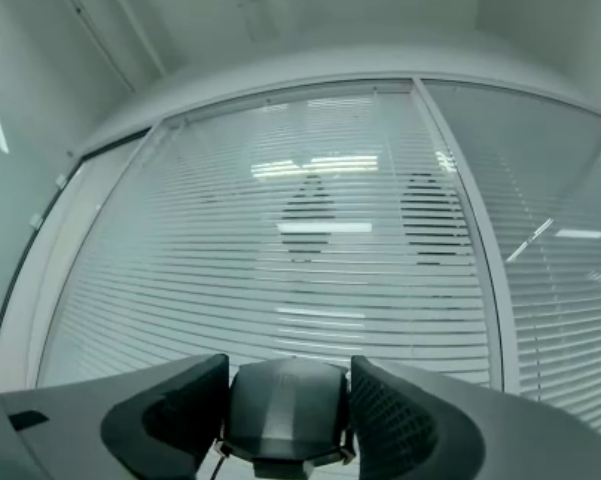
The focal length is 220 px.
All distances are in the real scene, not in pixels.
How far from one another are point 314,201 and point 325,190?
44 millimetres

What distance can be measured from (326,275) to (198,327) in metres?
0.31

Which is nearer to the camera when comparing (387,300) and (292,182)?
(387,300)

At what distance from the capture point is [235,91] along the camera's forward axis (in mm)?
1028

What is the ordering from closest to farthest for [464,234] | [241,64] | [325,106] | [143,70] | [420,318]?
[420,318]
[464,234]
[325,106]
[241,64]
[143,70]

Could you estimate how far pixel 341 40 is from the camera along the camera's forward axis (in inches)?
48.48

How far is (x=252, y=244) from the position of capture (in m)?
0.55

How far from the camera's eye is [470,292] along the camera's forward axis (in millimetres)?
386

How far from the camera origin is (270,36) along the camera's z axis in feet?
5.37

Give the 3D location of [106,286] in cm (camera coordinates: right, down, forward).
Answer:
(-62.0, 14.7, 57.0)

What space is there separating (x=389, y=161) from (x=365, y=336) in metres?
0.48

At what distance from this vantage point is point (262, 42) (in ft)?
5.25

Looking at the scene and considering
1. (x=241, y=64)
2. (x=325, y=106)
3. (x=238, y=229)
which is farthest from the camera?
(x=241, y=64)

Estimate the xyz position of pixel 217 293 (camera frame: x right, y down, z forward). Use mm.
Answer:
(-190, 124, 491)

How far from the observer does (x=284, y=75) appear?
1.02 m

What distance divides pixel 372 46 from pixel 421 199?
3.984 feet

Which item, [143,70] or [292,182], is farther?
[143,70]

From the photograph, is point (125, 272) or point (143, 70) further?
point (143, 70)

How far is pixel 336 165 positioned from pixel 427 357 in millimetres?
525

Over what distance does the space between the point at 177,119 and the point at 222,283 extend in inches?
43.09

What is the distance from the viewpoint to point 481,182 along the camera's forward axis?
50.7cm

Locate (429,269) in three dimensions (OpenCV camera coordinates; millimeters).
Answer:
(264, 60, 429)

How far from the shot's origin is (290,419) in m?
0.08
